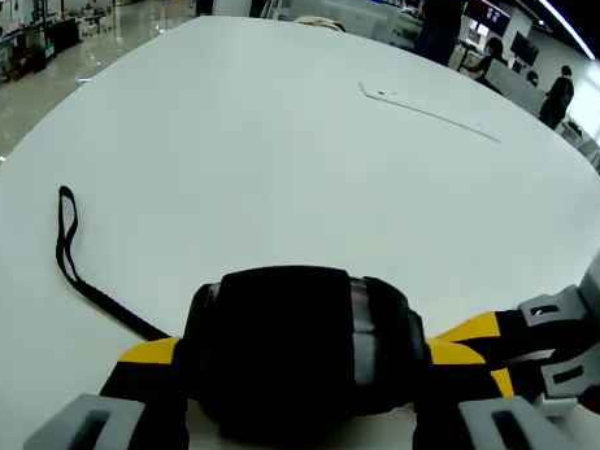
Given the spot at pixel x=483, y=48 and the spot at pixel x=137, y=241, return the one closer to the camera. The spot at pixel x=137, y=241
Given the spot at pixel x=517, y=179 and the spot at pixel x=483, y=142, return the one closer to the camera. The spot at pixel x=517, y=179
Given the spot at pixel x=222, y=139 and the spot at pixel x=281, y=217, return the one closer to the camera. The spot at pixel x=281, y=217
